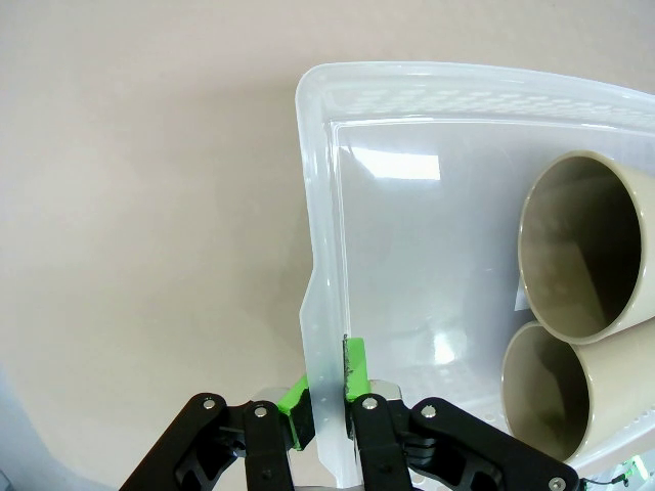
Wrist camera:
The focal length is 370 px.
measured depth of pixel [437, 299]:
20.6 cm.
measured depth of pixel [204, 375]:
25.2 cm.
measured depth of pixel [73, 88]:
18.4 cm.
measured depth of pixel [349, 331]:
21.2 cm.
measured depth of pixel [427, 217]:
18.9 cm.
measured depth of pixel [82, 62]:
17.8 cm.
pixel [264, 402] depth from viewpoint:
10.6 cm.
